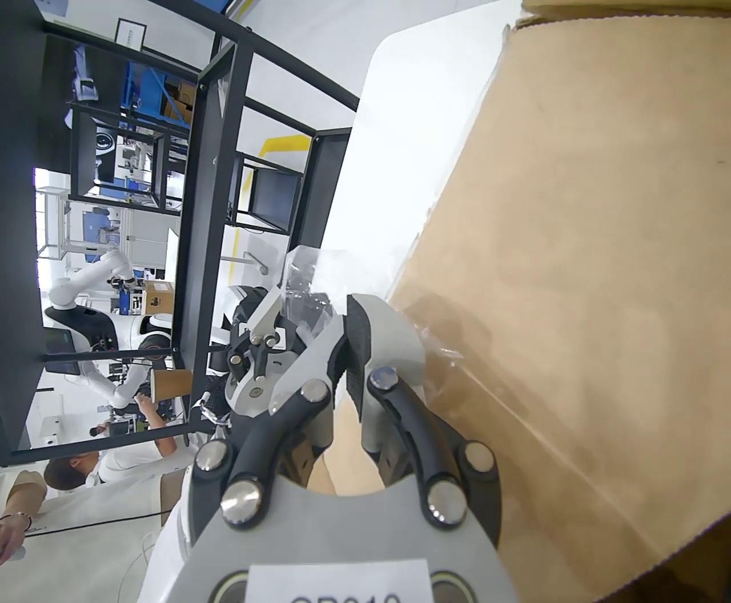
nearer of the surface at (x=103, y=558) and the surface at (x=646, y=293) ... surface at (x=646, y=293)
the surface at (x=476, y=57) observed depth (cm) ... 28
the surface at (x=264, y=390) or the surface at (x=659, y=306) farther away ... surface at (x=264, y=390)
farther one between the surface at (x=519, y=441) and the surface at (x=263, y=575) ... surface at (x=519, y=441)
